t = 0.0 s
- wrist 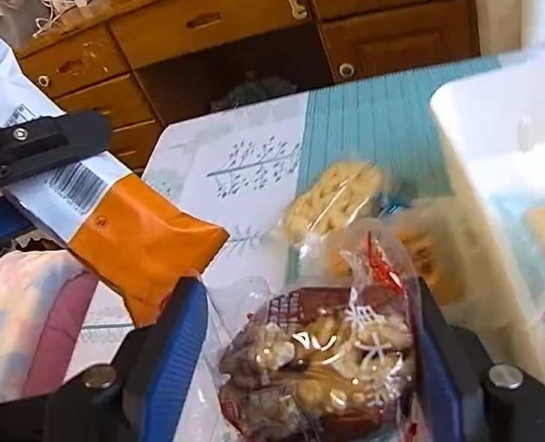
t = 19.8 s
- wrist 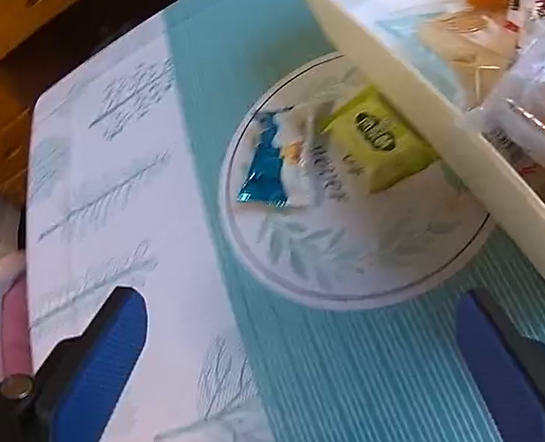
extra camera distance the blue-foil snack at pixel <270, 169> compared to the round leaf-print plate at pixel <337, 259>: 5 cm
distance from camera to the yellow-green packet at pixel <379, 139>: 31 cm
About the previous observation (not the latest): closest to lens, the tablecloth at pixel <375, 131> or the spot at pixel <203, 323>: The spot at pixel <203, 323>
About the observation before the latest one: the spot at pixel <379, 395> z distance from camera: 10 cm
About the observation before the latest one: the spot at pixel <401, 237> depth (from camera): 30 cm
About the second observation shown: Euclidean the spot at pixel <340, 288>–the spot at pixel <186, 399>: 13 cm
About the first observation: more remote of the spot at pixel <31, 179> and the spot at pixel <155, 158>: The spot at pixel <155, 158>
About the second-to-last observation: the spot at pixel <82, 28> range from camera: 103 cm
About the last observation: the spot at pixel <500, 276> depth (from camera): 25 cm
